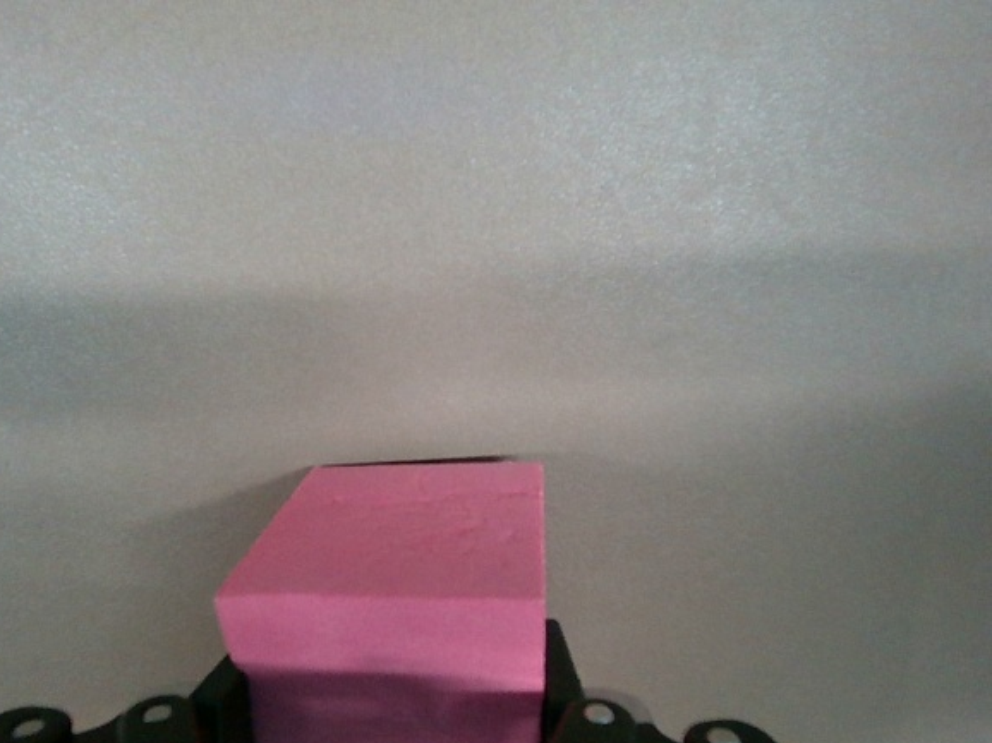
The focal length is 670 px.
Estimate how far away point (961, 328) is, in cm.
17.4
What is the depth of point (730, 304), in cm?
16.9
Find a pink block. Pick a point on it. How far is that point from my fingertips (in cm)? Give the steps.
Where the fingertips would meet: at (406, 670), depth: about 16.4 cm
Pink block: at (383, 610), depth: about 11.3 cm
Ahead = object depth - fingertip depth = 11.3 - 16.4 = -5.1 cm
Right of the fingertips: about -0.1 cm
Down from the fingertips: about -3.0 cm
Straight-line distance = sqrt(ahead^2 + right^2 + down^2) = sqrt((-5.1)^2 + (-0.1)^2 + (-3.0)^2) = 5.9 cm
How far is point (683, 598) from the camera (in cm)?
19.0
